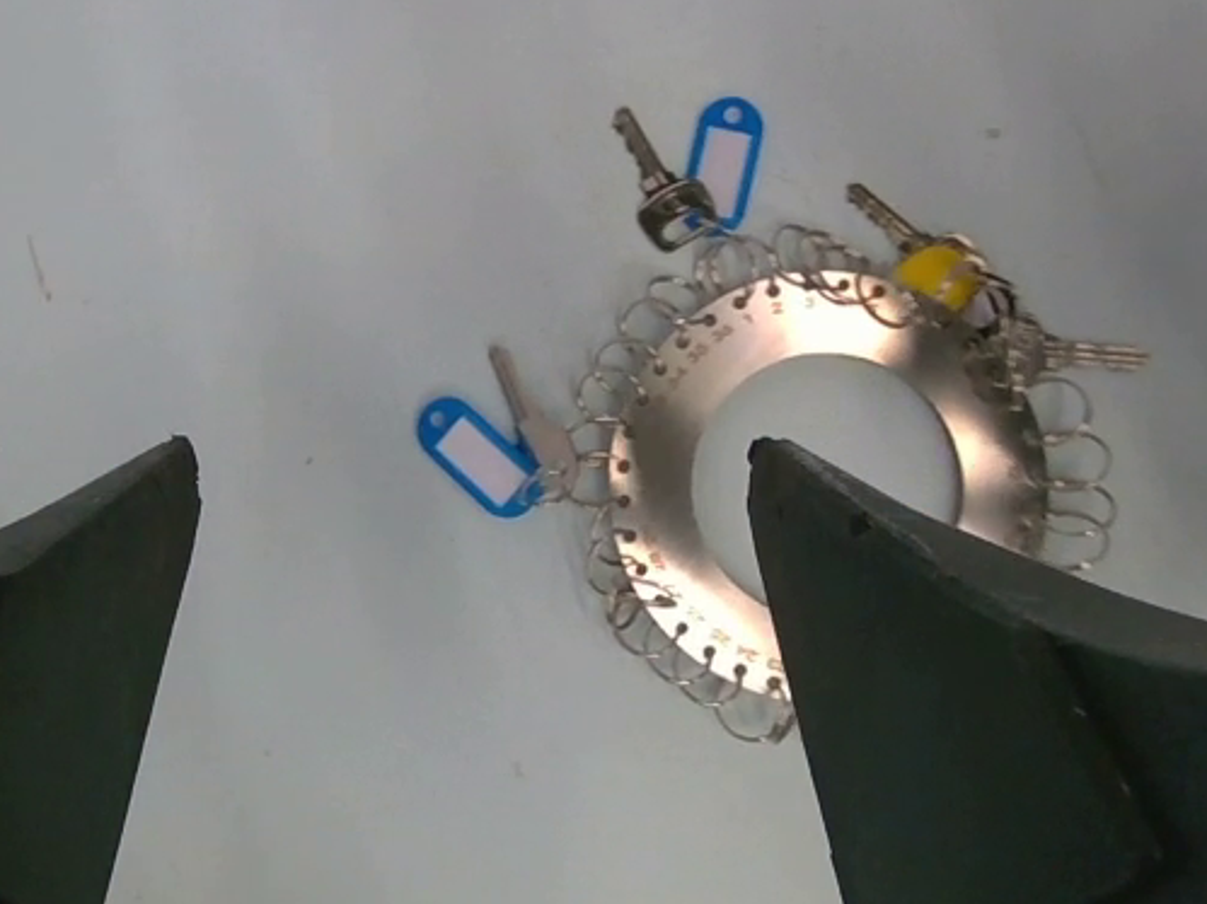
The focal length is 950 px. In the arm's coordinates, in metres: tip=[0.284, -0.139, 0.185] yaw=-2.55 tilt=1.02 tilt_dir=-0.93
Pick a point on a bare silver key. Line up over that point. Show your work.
Bare silver key: pixel (550, 443)
Going straight down, the gripper lands at: (521, 476)
Offset right in the image ≈ 0.009 m
Offset up in the image ≈ 0.011 m
Image right, in the arm's axes = (cos(yaw), sin(yaw)) = (cos(-2.55), sin(-2.55)) = (-0.830, -0.558)
Image up, in the arm's axes = (-sin(yaw), cos(yaw)) = (0.558, -0.830)
Move = offset right · image right + offset up · image up = 0.009 · (-0.830, -0.558) + 0.011 · (0.558, -0.830) = (-0.001, -0.014) m
Goal = tip + move = (0.284, -0.139) + (-0.001, -0.014) = (0.283, -0.153) m
Distance to move = √((-0.001)² + (-0.014)²) = 0.014 m
Lined up already (within 0.02 m)? 0.014 < 0.02, so yes
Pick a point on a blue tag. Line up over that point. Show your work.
Blue tag: pixel (726, 143)
Going straight down, the gripper lands at: (521, 476)
Offset right in the image ≈ 0.072 m
Offset up in the image ≈ 0.112 m
Image right, in the arm's axes = (cos(yaw), sin(yaw)) = (cos(-2.55), sin(-2.55)) = (-0.830, -0.558)
Image up, in the arm's axes = (-sin(yaw), cos(yaw)) = (0.558, -0.830)
Move = offset right · image right + offset up · image up = 0.072 · (-0.830, -0.558) + 0.112 · (0.558, -0.830) = (0.003, -0.133) m
Goal = tip + move = (0.284, -0.139) + (0.003, -0.133) = (0.287, -0.272) m
Distance to move = √(0.003² + (-0.133)²) = 0.133 m
Lined up already (within 0.02 m)? 0.133 ≥ 0.02, so no
